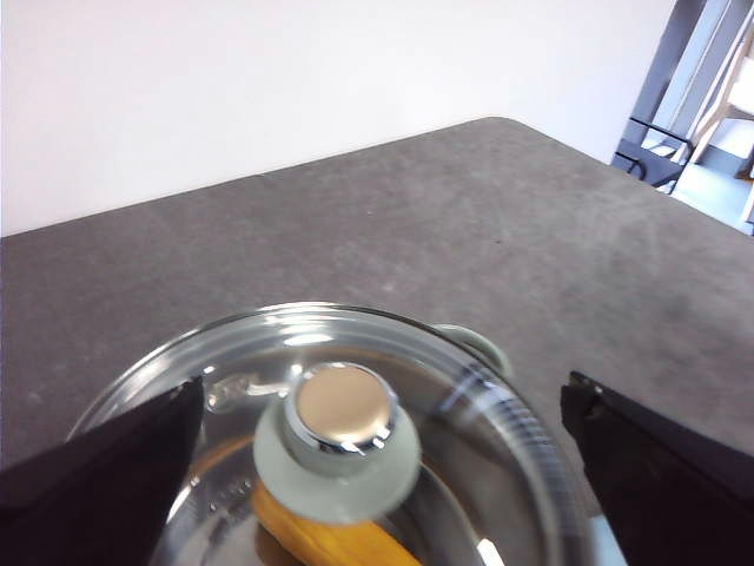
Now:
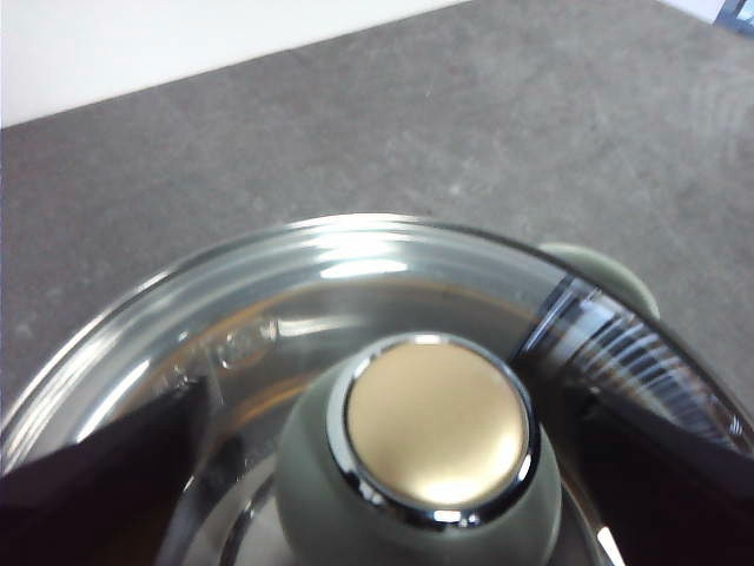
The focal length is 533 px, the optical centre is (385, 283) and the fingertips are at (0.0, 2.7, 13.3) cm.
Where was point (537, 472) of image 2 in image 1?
[397, 430]
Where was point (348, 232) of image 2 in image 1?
[301, 314]
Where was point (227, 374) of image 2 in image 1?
[211, 415]
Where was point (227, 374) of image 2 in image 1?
[211, 415]
